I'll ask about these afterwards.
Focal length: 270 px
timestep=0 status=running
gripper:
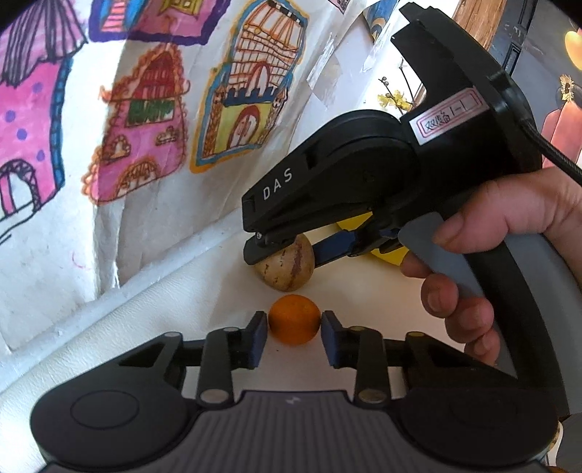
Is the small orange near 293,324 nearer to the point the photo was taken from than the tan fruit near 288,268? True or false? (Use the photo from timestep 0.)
true

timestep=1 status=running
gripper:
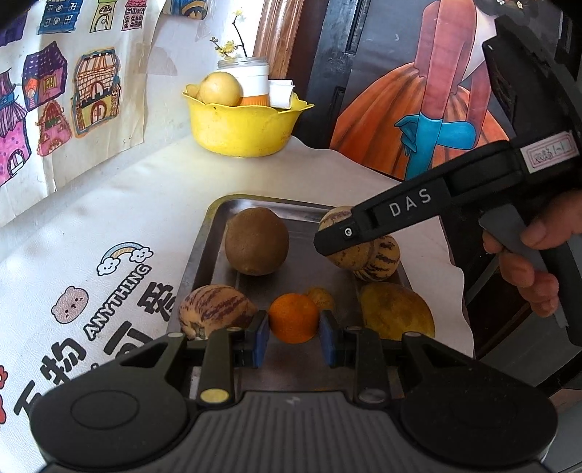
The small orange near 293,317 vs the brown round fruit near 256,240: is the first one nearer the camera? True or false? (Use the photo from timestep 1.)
true

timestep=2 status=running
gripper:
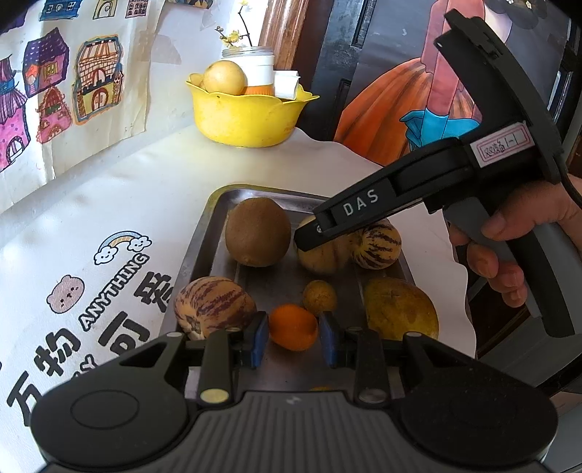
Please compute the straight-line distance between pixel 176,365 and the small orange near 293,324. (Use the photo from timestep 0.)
roughly 80mm

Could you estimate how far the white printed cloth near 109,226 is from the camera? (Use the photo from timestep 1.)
I'd say 245mm.

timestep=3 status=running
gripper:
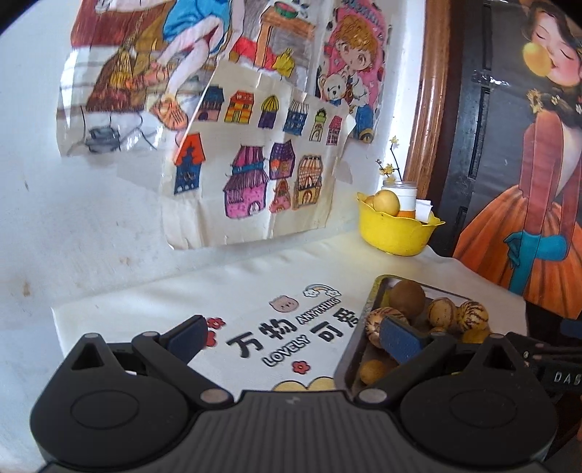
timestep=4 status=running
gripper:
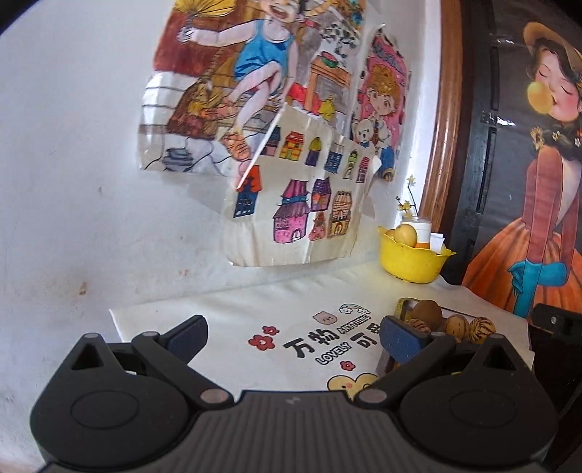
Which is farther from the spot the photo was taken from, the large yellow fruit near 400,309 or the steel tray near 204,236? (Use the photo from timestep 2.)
the steel tray

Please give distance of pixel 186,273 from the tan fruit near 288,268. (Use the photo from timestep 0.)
They're about 72mm apart.

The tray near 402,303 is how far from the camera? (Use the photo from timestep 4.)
478mm or so.

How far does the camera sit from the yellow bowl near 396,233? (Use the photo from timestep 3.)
539mm, roughly.

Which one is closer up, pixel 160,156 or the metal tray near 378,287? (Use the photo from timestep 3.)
Pretty sure it's pixel 160,156.

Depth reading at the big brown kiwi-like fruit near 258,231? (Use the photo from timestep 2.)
Estimated at 212mm.

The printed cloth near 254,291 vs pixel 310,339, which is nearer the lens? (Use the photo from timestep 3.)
Looks like pixel 310,339.

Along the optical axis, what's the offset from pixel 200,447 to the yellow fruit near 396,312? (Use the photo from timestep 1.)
About 135mm further away.

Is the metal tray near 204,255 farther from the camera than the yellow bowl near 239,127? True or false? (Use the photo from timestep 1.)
false

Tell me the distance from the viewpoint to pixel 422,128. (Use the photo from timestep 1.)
That's 648mm.

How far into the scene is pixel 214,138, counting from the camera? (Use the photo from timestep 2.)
Roughly 381mm.

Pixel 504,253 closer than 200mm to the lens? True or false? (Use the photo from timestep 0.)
true

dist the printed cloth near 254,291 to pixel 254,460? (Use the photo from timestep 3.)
Estimated: 338mm.

